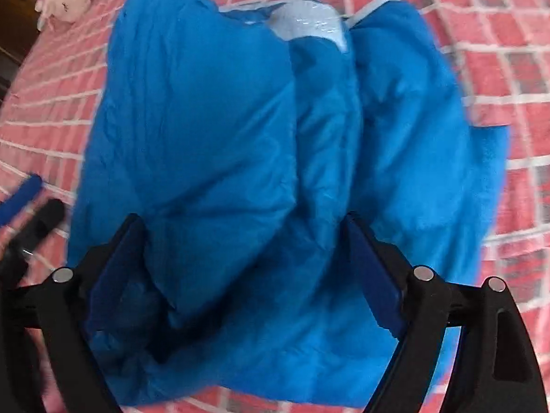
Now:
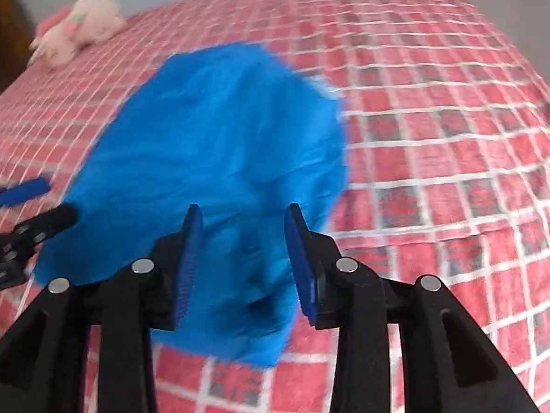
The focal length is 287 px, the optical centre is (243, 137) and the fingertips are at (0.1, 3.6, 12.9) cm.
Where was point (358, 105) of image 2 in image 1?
[491, 36]
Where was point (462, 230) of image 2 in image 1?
out of view
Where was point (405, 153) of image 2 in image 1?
out of view
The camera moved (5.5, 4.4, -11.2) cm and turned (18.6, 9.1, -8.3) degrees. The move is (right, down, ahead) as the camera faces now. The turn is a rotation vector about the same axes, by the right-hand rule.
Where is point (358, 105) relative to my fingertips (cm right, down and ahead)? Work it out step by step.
Match in image 1: (491, 36)
Lens distortion: too large to triangulate
Depth by eye ≈ 32.9 cm
Right of the camera ≈ 14.1 cm
Down from the camera ≈ -3.9 cm
Offset = (right, down, depth) − fingertips = (14.1, -3.9, 32.9) − (0.1, 3.6, 12.9) = (14.0, -7.5, 20.0) cm
Between the fingers? no
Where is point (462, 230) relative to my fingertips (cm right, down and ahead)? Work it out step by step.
Match in image 1: out of view, so can't triangulate
Depth by eye ≈ 19.1 cm
Right of the camera ≈ 19.7 cm
Down from the camera ≈ 8.3 cm
Offset = (right, down, depth) − fingertips = (19.7, 8.3, 19.1) − (0.1, 3.6, 12.9) = (19.6, 4.7, 6.2) cm
Between the fingers? no
